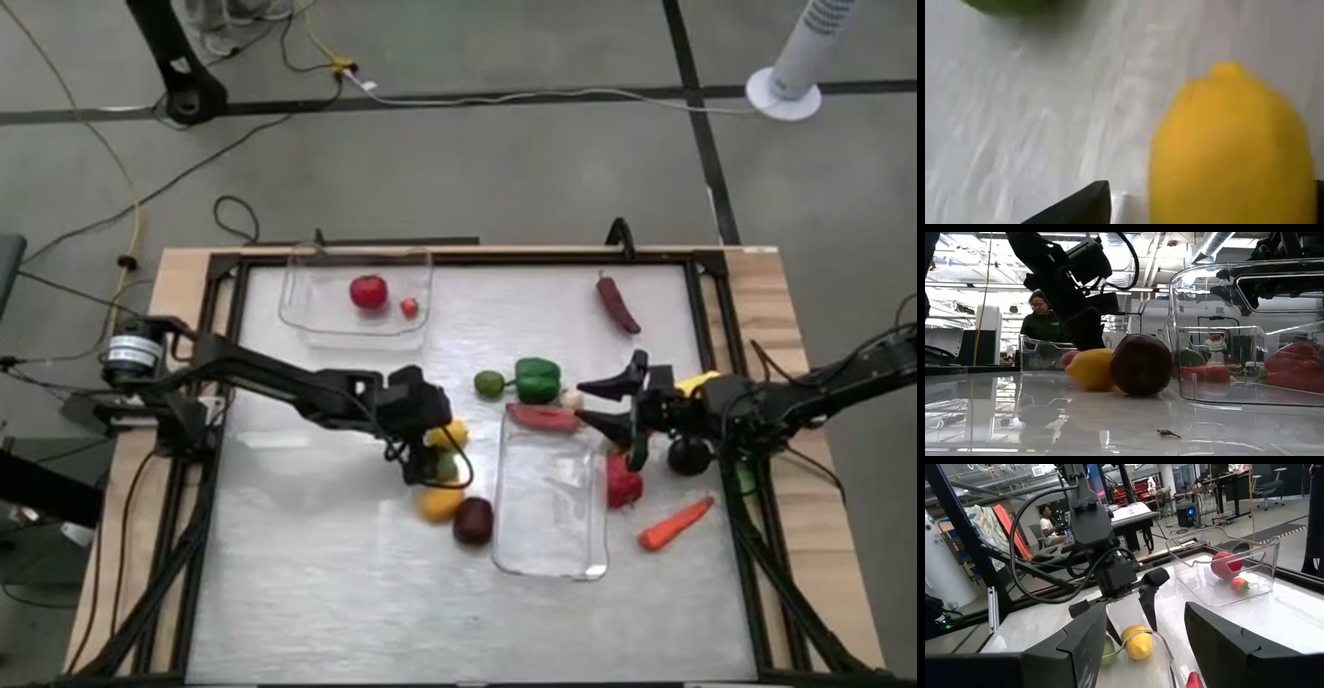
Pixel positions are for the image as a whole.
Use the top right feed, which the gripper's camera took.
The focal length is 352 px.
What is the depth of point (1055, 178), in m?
0.134
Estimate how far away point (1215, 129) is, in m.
0.085
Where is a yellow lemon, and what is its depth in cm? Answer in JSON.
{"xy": [1232, 183], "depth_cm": 8.3}
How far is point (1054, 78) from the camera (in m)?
0.144
